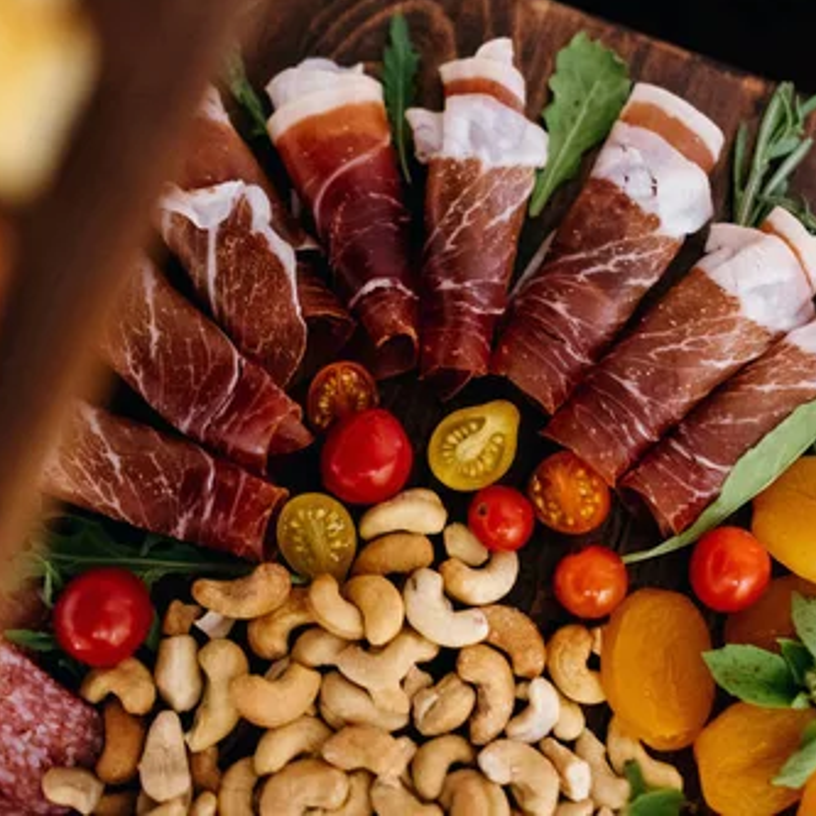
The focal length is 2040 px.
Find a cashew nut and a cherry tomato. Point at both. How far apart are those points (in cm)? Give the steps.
Cashew nut: pixel (216, 694), depth: about 48.5 cm
Cherry tomato: pixel (101, 616), depth: about 47.9 cm
Gap across the image: about 3.3 cm
Depth gap = 48.5 - 47.9 = 0.6 cm
Total distance = sqrt(gap across the image^2 + depth gap^2) = sqrt(3.3^2 + 0.6^2) = 3.4 cm
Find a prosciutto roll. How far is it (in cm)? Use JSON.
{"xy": [471, 209], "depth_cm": 50.7}
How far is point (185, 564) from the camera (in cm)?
49.6
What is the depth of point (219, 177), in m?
0.502
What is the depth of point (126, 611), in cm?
48.0
